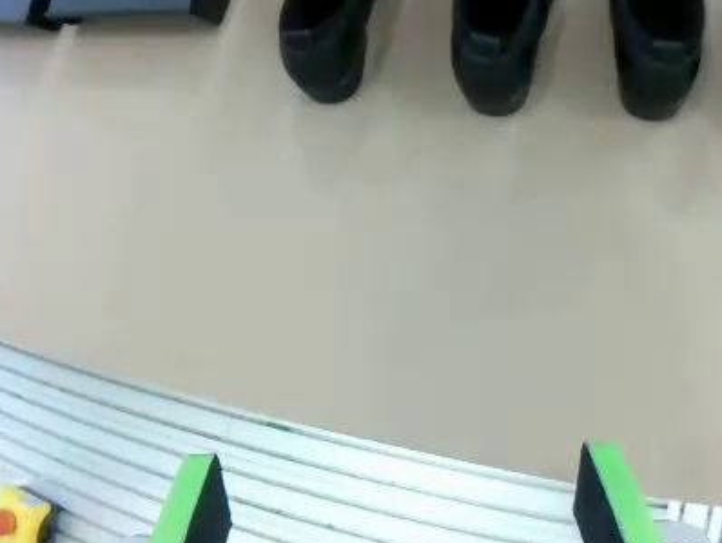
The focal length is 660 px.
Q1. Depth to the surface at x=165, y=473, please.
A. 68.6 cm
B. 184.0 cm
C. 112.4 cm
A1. A

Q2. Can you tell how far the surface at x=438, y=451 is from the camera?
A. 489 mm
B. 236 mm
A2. A

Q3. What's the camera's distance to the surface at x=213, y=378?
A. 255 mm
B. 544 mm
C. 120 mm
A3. B

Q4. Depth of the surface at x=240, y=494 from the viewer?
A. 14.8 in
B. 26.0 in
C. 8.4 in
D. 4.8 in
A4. B

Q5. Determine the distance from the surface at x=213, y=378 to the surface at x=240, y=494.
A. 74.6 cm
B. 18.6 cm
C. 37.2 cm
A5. B

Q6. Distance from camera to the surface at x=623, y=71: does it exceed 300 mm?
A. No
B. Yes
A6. B

